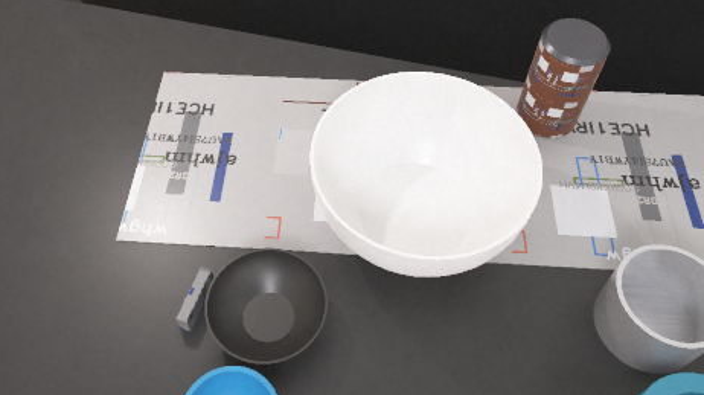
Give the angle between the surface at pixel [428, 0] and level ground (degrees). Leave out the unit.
90
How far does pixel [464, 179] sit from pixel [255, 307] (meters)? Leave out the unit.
0.250
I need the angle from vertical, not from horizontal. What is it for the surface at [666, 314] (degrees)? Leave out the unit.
90
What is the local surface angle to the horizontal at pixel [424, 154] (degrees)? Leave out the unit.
41
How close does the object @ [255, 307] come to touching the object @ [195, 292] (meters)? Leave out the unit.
0.012
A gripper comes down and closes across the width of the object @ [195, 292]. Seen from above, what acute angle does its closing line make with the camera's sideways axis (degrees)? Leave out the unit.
14
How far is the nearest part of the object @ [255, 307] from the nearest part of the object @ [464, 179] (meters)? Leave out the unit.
0.036
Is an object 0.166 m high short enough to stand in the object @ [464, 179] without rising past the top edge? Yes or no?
No.
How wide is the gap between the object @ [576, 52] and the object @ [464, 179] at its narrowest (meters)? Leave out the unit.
0.065
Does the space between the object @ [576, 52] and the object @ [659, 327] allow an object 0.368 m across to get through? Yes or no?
No.
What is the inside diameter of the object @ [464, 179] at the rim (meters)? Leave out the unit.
0.202
